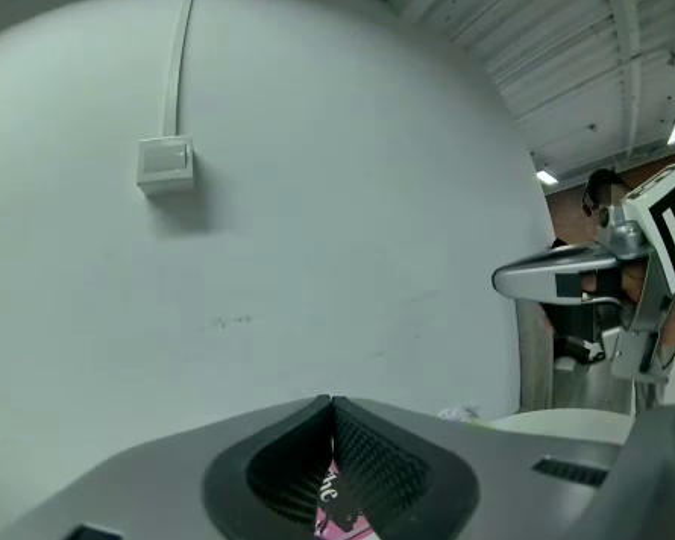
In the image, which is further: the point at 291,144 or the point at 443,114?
the point at 443,114

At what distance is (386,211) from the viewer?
1.649 ft

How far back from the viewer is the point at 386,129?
0.554m

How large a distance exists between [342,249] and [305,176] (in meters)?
0.157

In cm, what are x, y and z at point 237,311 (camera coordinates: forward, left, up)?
(33.3, 15.6, -6.4)

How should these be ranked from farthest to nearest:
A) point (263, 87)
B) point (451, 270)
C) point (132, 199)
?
point (451, 270)
point (263, 87)
point (132, 199)

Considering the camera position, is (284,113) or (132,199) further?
(284,113)

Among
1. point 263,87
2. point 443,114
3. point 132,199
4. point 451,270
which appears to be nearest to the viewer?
point 132,199

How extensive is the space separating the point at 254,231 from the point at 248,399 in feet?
0.908

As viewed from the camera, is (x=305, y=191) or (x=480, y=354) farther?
(x=480, y=354)

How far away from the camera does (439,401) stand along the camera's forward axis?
50.2 cm

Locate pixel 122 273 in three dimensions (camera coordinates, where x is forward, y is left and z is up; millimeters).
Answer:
(260, 318, 0)

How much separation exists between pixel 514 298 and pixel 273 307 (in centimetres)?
32.3

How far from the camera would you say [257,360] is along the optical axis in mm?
333

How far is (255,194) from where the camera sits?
37.4 cm

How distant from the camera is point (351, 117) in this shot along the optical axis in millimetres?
506

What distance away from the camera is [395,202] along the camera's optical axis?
520 mm

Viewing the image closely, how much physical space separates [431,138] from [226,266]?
2.279ft

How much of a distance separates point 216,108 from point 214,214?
22.8 centimetres

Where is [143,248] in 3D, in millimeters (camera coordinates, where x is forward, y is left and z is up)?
(280, 292, 39)

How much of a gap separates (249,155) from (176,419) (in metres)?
0.461

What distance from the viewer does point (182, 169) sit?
0.285 m

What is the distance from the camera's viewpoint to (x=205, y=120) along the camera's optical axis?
0.349 m
